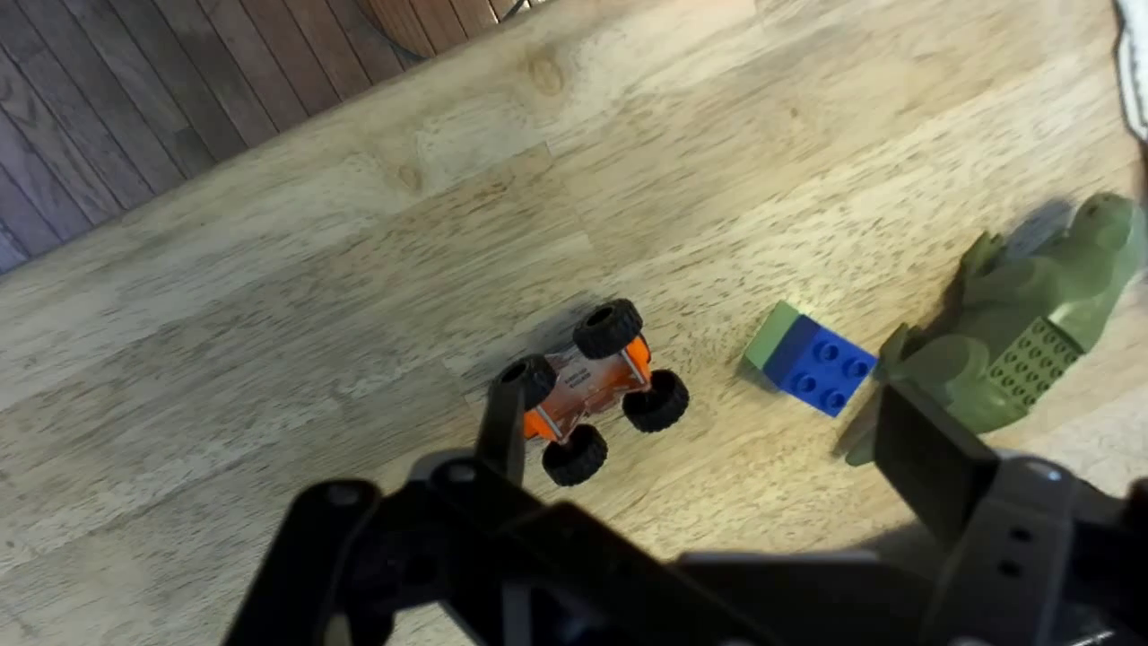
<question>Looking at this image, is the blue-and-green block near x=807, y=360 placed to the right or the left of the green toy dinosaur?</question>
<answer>left</answer>
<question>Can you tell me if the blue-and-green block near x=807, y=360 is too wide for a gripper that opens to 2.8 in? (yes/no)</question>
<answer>no</answer>
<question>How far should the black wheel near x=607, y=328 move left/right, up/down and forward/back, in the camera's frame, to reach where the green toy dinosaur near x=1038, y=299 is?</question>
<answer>7.0 in right, 0.5 in up, 1.0 in forward</answer>
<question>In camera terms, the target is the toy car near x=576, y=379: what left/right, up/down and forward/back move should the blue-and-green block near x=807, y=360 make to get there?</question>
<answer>3.8 in left, 0.3 in down, 0.2 in back</answer>
